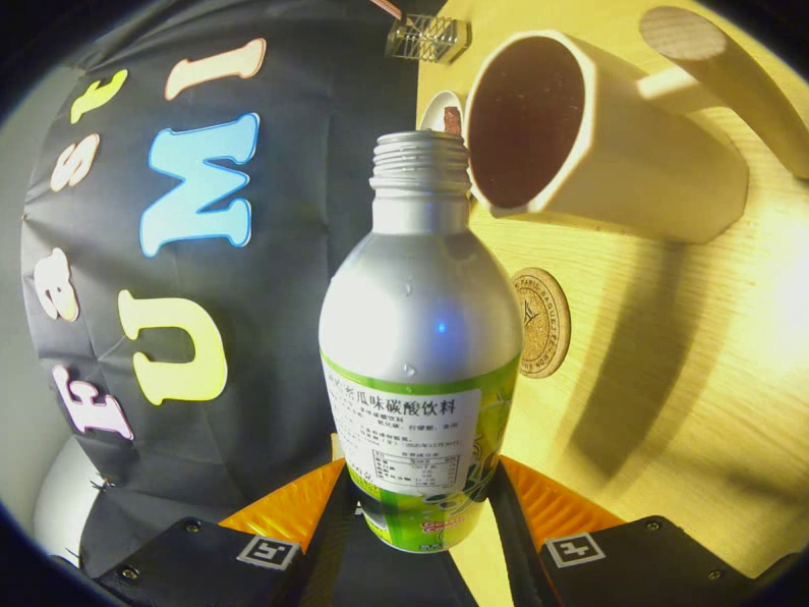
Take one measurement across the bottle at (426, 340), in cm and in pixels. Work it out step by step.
True size ≈ 5.5 cm
Endpoints: (322, 359), (521, 324)
Apparent size = √((521 - 322)² + (359 - 324)²) = 202 px
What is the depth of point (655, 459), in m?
0.140
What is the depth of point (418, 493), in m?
0.100
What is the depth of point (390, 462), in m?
0.094
